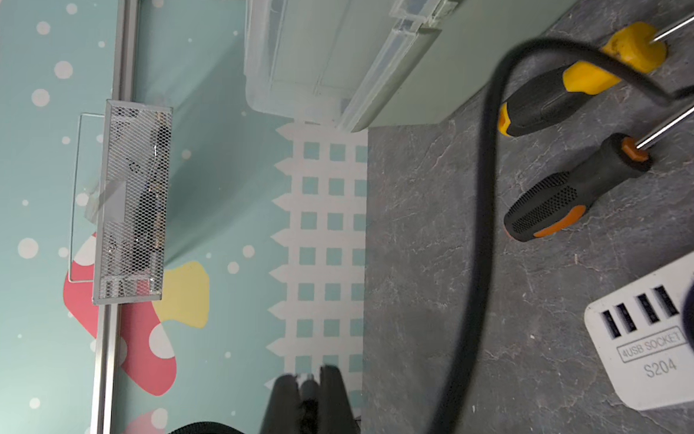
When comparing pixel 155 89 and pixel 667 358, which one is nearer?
pixel 667 358

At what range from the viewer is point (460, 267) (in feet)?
1.355

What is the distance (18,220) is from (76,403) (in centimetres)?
29.7

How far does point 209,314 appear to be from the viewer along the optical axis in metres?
0.684

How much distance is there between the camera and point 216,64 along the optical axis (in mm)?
673

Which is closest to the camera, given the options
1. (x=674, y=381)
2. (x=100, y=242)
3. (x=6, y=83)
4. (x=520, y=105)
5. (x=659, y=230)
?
(x=674, y=381)

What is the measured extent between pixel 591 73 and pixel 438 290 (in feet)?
0.865

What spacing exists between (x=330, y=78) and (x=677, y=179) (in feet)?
0.783

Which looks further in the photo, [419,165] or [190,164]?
[190,164]

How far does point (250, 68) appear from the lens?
0.334 m

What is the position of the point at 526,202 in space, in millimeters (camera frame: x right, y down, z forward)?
(118, -11, 280)

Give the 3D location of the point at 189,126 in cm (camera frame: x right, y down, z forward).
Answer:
(-28.1, -15.1, 66.3)

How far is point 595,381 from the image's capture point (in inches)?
10.69

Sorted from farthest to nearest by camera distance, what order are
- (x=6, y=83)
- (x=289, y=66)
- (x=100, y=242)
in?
(x=6, y=83), (x=100, y=242), (x=289, y=66)

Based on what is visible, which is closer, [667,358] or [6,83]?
[667,358]

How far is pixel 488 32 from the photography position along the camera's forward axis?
281 mm

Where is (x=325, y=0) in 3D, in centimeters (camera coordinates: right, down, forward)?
(-1.6, -14.1, 26.5)

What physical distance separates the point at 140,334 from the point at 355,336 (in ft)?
1.245

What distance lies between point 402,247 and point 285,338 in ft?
1.010

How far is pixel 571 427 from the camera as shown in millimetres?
289

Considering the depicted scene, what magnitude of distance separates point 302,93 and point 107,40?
488mm

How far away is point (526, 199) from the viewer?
0.924 ft

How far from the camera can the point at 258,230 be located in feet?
2.307
